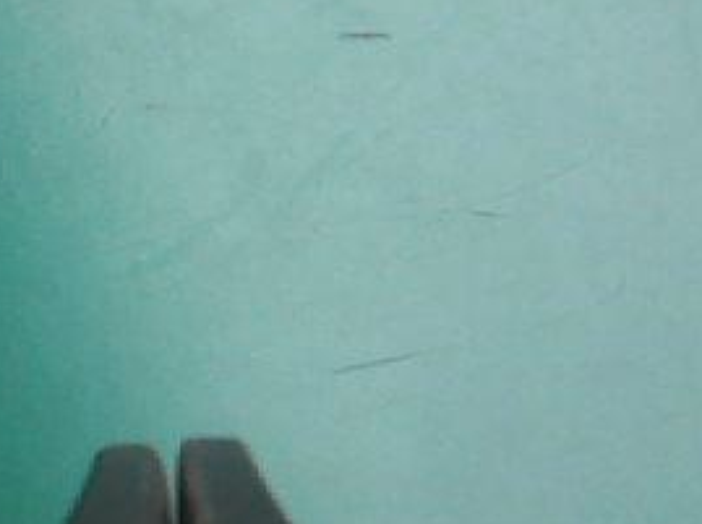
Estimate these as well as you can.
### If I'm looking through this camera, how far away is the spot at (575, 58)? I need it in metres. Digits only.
0.251

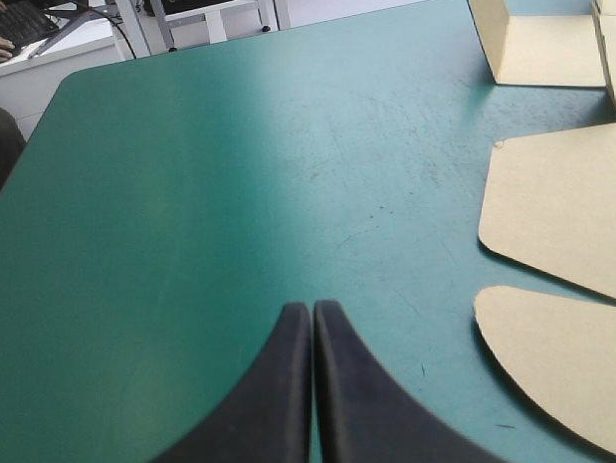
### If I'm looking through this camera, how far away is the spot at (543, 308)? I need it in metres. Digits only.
0.317

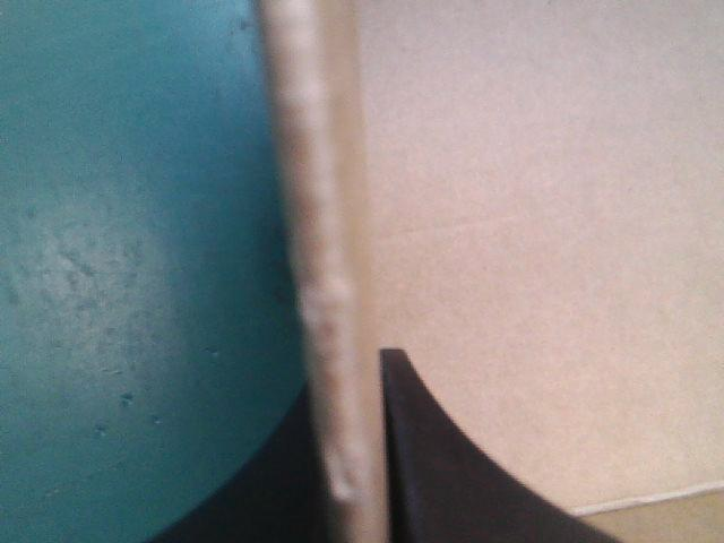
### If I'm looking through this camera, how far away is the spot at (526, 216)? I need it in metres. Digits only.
0.157

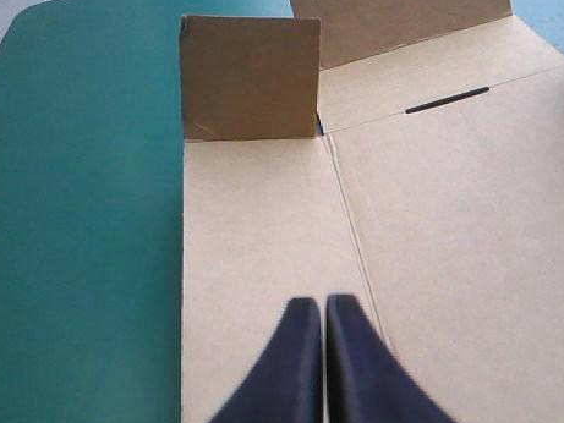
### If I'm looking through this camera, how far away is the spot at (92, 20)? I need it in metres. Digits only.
0.657

